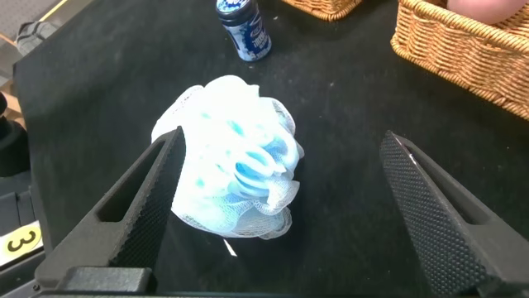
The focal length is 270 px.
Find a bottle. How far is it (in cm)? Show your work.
Position in the image: (245, 32)
Edges: (228, 33), (262, 20)
Size in the image = sqrt((262 - 228)**2 + (33 - 20)**2) = 36 px
Physical size ~ 4.4 cm
Depth = focal length * physical size / size in the image = 270 * 4.4 / 36 = 33.0 cm
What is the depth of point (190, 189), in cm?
20.1
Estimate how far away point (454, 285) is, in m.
0.072
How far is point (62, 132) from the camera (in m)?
0.448
